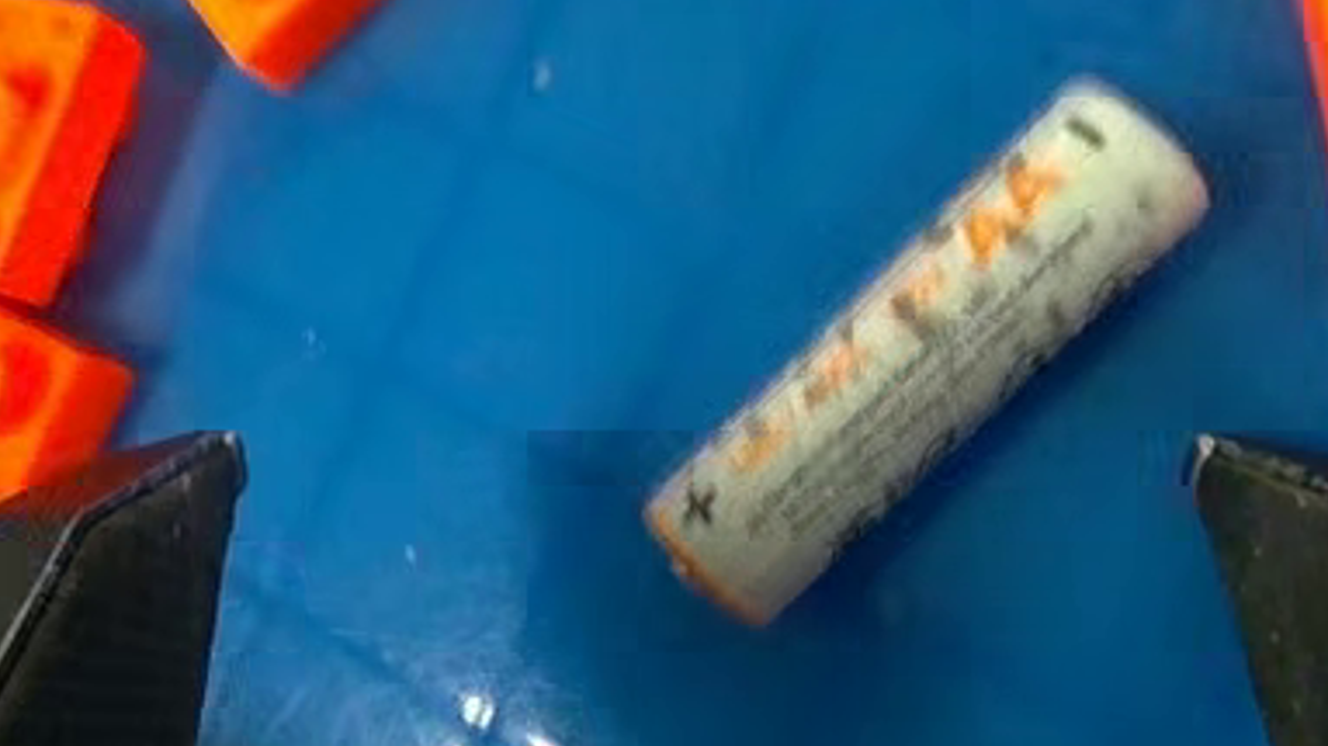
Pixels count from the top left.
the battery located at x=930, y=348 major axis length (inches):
2
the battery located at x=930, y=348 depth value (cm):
11
